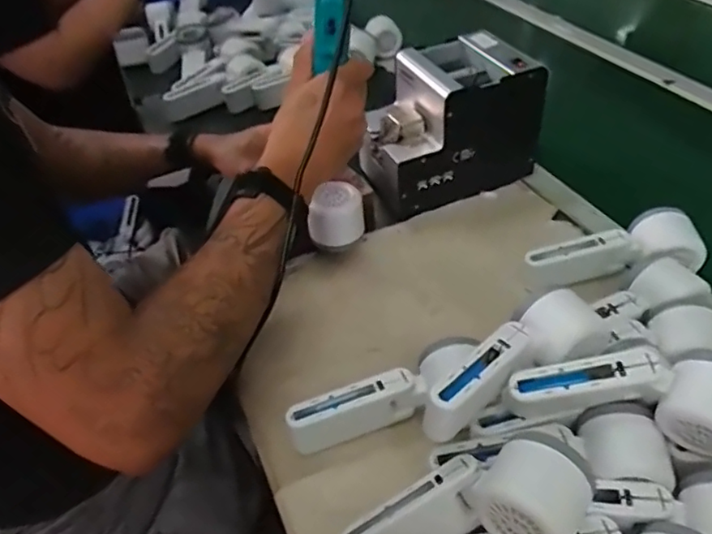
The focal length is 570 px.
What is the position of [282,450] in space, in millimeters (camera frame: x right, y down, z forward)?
(-57, 142, 446)

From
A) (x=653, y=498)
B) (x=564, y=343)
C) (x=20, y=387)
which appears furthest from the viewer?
(x=564, y=343)

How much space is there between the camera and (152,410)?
1.228 ft

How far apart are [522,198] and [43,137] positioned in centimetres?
54.1

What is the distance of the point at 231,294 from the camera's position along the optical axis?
16.70 inches

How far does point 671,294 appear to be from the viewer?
19.42 inches

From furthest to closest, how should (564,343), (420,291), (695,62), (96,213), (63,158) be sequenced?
1. (695,62)
2. (96,213)
3. (63,158)
4. (420,291)
5. (564,343)

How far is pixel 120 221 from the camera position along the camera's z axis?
1.16m

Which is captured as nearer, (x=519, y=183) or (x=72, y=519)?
(x=72, y=519)

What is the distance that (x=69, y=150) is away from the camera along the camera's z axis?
25.63 inches

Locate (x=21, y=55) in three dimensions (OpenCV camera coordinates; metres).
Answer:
(-0.463, -0.292, 0.795)

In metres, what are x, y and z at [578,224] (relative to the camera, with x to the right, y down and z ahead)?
(0.241, -0.046, 0.622)

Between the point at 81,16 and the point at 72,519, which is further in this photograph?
the point at 81,16

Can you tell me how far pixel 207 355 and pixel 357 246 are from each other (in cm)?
26.0

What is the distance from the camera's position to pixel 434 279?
0.57 meters

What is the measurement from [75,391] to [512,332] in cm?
29.3

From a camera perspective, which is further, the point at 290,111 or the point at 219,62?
the point at 219,62

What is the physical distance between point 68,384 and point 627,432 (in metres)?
0.37

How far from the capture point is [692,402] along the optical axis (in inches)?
15.13

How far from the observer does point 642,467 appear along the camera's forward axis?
38.9 centimetres

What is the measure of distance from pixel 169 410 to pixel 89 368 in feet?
0.20

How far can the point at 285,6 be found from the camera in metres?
1.02

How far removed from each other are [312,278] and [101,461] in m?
0.27
